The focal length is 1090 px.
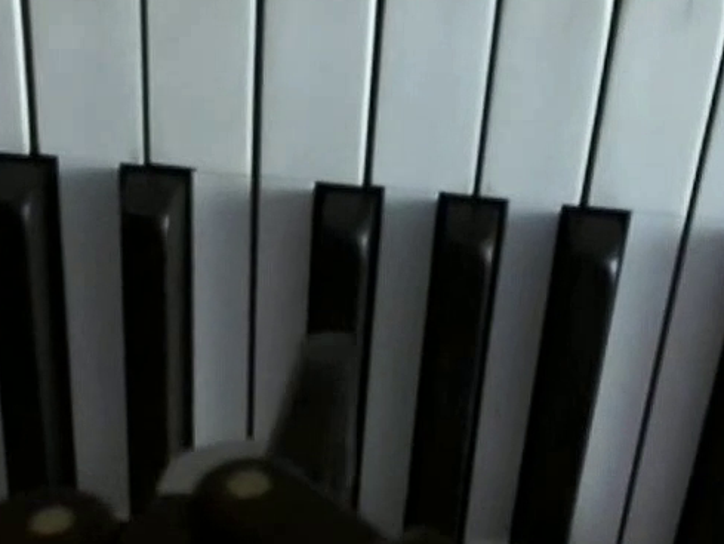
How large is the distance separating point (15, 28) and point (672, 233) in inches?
5.65

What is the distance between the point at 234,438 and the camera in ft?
0.868

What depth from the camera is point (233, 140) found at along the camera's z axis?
231mm

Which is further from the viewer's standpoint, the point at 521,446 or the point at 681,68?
the point at 521,446

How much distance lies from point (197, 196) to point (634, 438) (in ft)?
0.382

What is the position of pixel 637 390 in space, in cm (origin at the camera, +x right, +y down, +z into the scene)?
(6.4, 2.8, 25.0)

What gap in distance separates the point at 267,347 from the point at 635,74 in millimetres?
103

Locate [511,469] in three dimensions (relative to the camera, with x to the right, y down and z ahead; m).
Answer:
(0.036, 0.048, 0.262)

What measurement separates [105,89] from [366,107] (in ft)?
0.177

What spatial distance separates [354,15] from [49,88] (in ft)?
0.215

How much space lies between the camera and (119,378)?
25.8cm

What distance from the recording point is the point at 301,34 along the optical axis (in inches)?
8.66

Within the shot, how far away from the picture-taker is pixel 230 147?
0.760 ft

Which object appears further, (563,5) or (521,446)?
(521,446)

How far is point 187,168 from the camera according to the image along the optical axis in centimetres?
23.5

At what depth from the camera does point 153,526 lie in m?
0.118

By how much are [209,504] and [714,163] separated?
0.151m

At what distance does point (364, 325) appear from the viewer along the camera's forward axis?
0.800 ft

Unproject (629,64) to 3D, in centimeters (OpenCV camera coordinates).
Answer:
(5.5, -4.2, 21.7)

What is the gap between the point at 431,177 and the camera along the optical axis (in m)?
0.231

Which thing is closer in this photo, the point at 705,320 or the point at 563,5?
the point at 563,5
